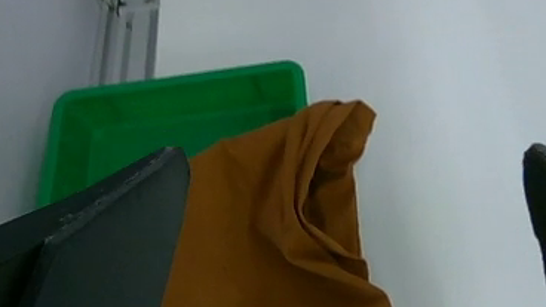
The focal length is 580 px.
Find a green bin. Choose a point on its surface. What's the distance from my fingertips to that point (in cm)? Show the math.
Where the fingertips would meet: pixel (349, 160), depth ≈ 14.9 cm
Green bin: pixel (112, 125), depth ≈ 60.2 cm
Forward = object depth − fingertip depth = 60.2 − 14.9 = 45.3 cm
Right of the fingertips ≈ -24.5 cm
Down from the fingertips ≈ 2.2 cm
Total distance = √(forward² + right² + down²) = √(45.3² + (-24.5)² + 2.2²) = 51.5 cm
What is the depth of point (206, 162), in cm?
48.2
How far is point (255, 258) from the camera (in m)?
0.44
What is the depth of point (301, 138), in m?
0.45
